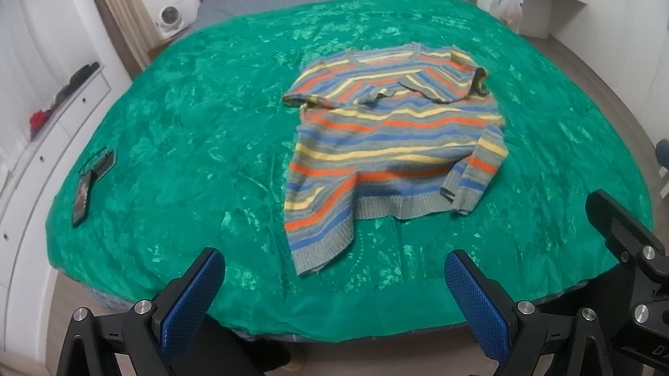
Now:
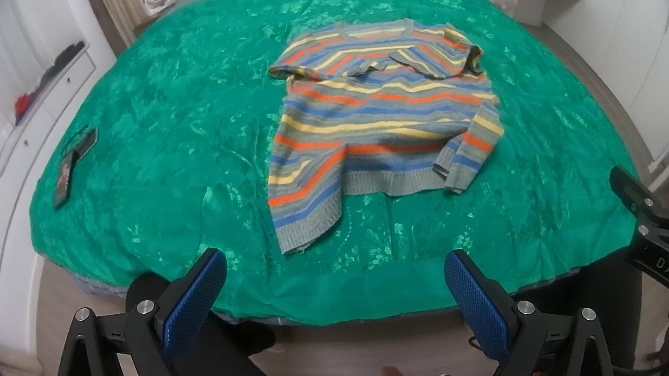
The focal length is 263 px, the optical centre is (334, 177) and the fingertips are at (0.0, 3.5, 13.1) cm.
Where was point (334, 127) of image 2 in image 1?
[346, 154]
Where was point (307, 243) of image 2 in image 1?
[321, 265]
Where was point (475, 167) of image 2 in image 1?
[481, 189]
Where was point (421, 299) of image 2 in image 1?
[431, 316]
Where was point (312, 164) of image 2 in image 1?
[325, 190]
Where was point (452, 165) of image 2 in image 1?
[458, 188]
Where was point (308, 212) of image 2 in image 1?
[322, 236]
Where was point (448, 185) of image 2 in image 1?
[455, 207]
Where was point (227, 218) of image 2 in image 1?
[245, 241]
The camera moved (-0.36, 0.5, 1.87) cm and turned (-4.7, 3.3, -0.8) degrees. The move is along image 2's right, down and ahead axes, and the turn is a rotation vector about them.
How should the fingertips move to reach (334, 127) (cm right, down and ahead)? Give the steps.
Same point in image 1: (346, 154)
Lens distortion: small
Corrected for the turn = (346, 154) rotated by (4.7, -3.3, 0.8) degrees = (331, 132)
Shift in y = 132 − 127 = 5 px, too small to triangulate
Depth ≈ 35.7 cm
Right of the camera ≈ -0.1 cm
Down from the camera ≈ -6.9 cm
Offset = (right, down, depth) − fingertips = (-0.1, -6.9, 35.7) − (0.0, 3.5, 13.1) = (-0.1, -10.4, 22.6) cm
If I closed now, would that point be between the fingertips? no
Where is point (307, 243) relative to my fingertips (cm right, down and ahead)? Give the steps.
Same point in image 1: (321, 265)
Lens distortion: small
Corrected for the turn = (321, 265) rotated by (4.7, -3.3, 0.8) degrees = (305, 242)
Shift in x = 305 − 307 = -2 px, too small to triangulate
Depth ≈ 28.4 cm
Right of the camera ≈ -3.0 cm
Down from the camera ≈ 7.3 cm
Offset = (right, down, depth) − fingertips = (-3.0, 7.3, 28.4) − (0.0, 3.5, 13.1) = (-3.0, 3.8, 15.3) cm
If I closed now, would that point be between the fingertips? no
